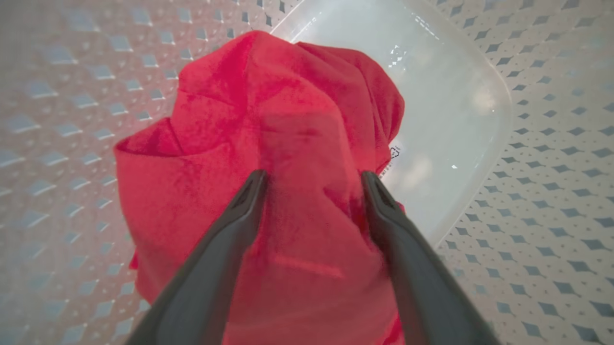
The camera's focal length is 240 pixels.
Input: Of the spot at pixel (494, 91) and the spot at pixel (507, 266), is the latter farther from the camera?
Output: No
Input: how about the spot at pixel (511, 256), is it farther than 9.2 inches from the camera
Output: No
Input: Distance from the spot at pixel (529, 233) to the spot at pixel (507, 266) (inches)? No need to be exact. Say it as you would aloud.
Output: One inch
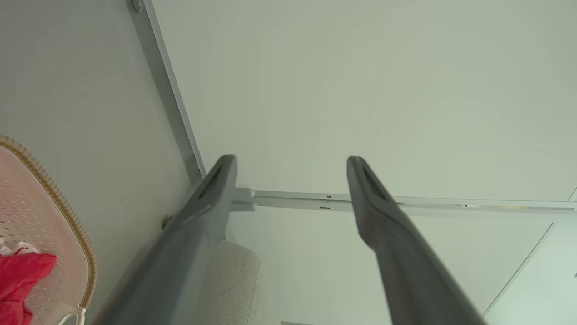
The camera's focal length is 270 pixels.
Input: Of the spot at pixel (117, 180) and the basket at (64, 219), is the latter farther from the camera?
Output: No
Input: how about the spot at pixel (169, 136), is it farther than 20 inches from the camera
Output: Yes
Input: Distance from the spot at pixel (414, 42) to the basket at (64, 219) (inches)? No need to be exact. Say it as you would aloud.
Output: Twenty-six inches
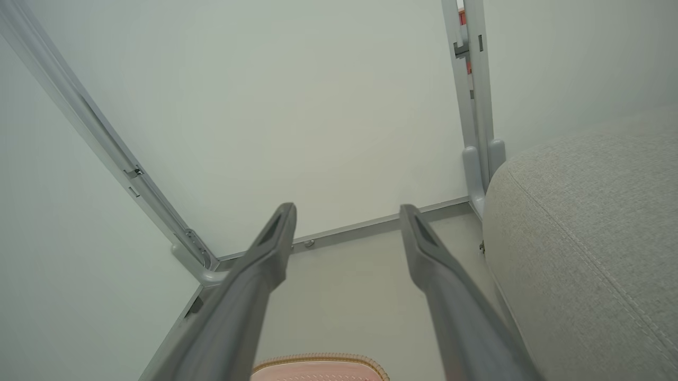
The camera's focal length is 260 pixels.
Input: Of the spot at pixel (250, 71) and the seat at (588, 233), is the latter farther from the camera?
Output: No
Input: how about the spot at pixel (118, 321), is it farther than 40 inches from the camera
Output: No
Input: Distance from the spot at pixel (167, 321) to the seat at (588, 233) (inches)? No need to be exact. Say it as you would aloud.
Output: Thirty-five inches
